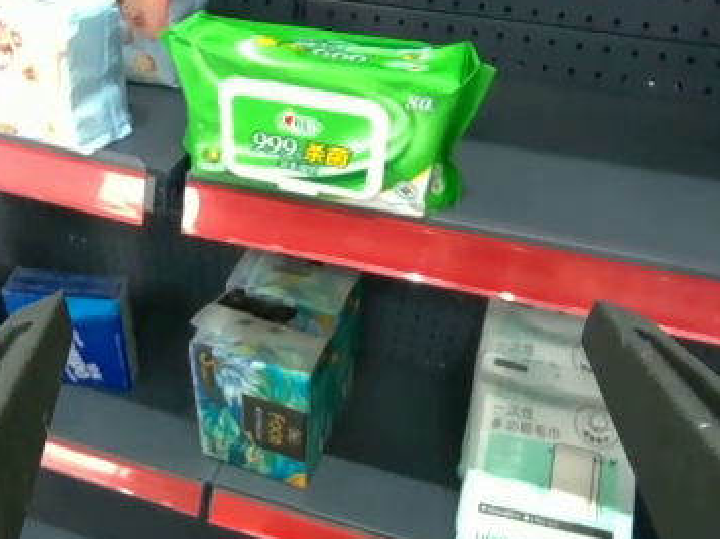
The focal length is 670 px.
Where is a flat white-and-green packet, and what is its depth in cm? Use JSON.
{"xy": [552, 462], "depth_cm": 70.4}
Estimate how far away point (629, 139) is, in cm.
57.1
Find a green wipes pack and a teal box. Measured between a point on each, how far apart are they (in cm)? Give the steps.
Green wipes pack: pixel (330, 114), depth ~ 42.2 cm
Teal box: pixel (281, 361), depth ~ 64.4 cm
Gap across the image ~ 16.0 cm
Depth gap = 64.4 - 42.2 = 22.2 cm
Distance = sqrt(gap across the image**2 + depth gap**2) = sqrt(16.0**2 + 22.2**2) = 27.4 cm
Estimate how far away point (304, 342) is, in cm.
65.4
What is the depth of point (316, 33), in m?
0.453
